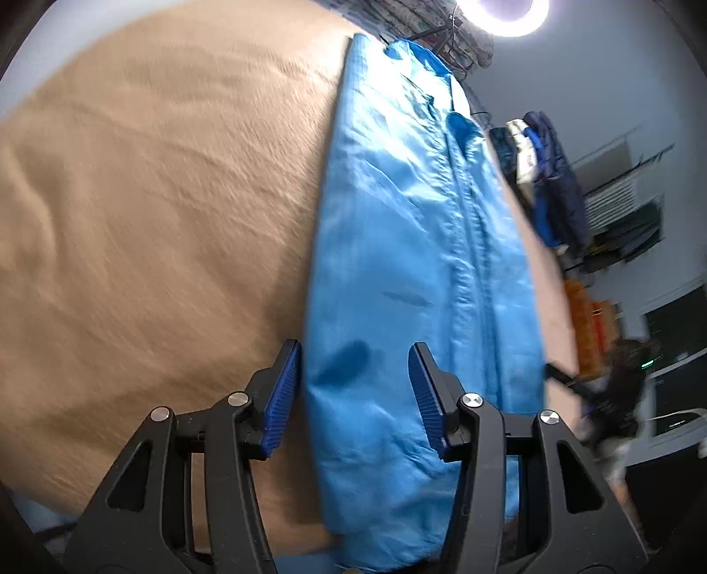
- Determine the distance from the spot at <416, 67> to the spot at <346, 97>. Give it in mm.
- ~372 mm
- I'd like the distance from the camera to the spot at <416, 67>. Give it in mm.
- ~428 mm
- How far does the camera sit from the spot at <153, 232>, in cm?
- ~9.9 cm
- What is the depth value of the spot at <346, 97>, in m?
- ~0.211 m
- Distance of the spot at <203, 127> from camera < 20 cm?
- yes
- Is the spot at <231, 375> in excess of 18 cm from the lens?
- no
